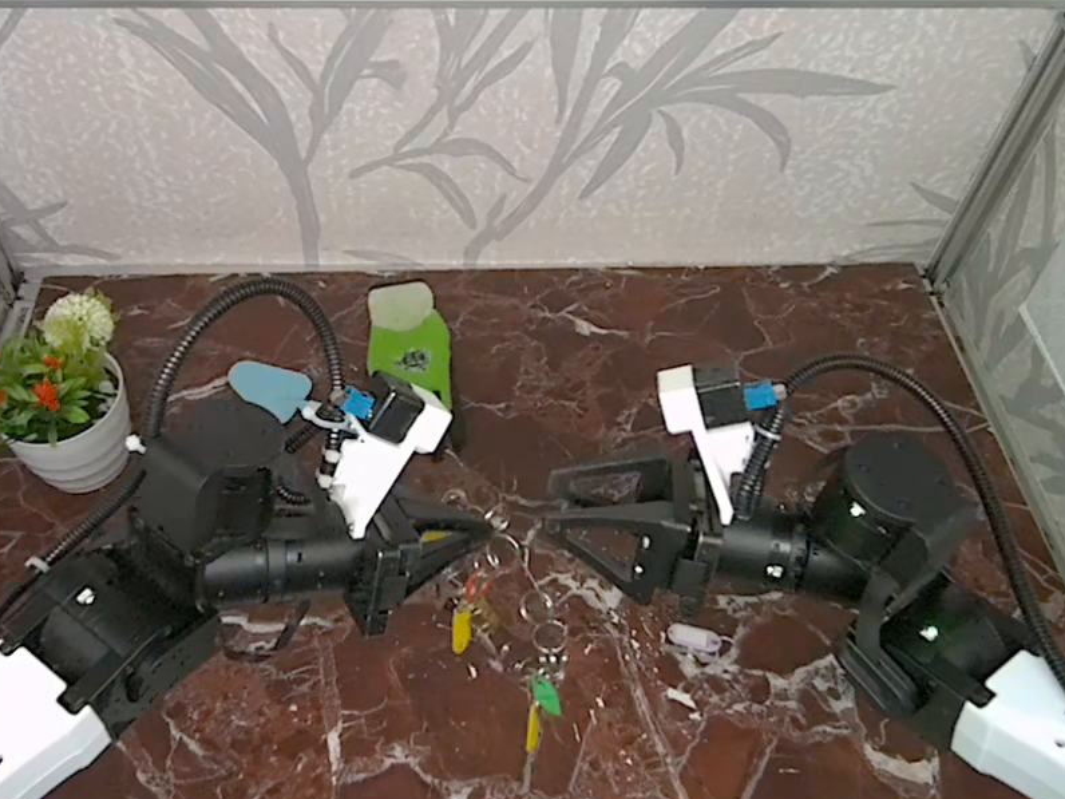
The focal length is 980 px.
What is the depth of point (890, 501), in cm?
52.1
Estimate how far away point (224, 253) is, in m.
1.26
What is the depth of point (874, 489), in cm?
52.5
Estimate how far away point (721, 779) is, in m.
0.85
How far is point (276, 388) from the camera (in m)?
1.11
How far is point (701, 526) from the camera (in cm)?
58.0
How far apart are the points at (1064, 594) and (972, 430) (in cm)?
19.7
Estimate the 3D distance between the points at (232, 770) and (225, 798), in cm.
2.3
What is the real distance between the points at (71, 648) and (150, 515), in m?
0.07
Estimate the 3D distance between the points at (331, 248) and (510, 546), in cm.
68.3
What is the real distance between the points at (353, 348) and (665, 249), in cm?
42.3
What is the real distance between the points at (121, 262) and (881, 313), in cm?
94.9
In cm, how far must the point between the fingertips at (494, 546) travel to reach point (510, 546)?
1.4
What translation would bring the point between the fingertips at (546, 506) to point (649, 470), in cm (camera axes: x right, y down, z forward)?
6.6, -2.2, 0.5
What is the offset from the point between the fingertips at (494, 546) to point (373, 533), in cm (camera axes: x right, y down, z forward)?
-7.4, -2.0, -6.5
